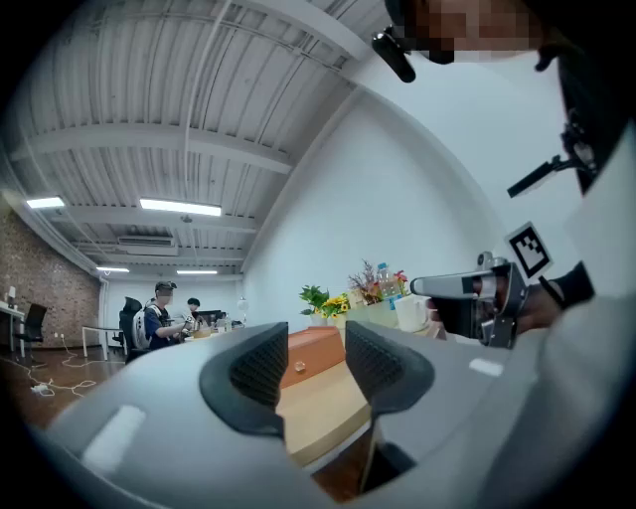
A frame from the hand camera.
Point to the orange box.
<312, 358>
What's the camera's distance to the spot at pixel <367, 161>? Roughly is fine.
About 1.2 m.
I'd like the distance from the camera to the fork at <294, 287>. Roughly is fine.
Can't see any fork.
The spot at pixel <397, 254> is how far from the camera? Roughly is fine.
About 1.0 m.
